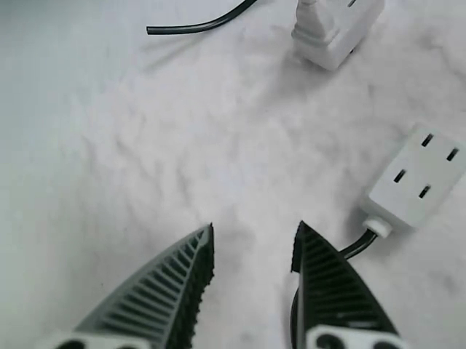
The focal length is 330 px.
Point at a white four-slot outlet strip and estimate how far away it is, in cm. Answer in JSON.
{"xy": [419, 178], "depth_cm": 14.4}
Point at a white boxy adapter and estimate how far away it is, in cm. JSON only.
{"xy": [335, 30], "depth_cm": 16.8}
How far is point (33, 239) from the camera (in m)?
0.203
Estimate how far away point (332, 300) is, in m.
0.087
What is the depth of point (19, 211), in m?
0.212
